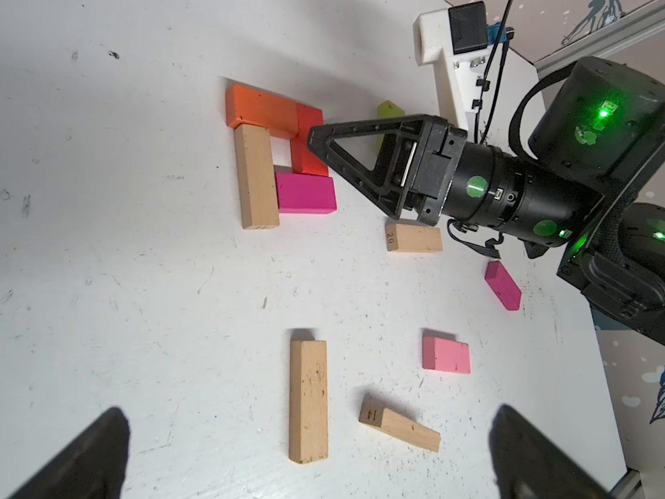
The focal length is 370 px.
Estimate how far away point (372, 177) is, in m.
0.26
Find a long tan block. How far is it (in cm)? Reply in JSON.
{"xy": [307, 398], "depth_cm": 26.6}
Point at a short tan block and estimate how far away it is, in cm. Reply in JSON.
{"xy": [414, 237], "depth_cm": 38.1}
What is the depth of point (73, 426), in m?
0.20
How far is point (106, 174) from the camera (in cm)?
23.2
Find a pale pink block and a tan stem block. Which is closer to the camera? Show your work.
Pale pink block: pixel (444, 353), depth ~ 37.0 cm
Tan stem block: pixel (254, 177), depth ~ 28.1 cm
Compare the depths: 28.1 < 37.0
Answer: tan stem block
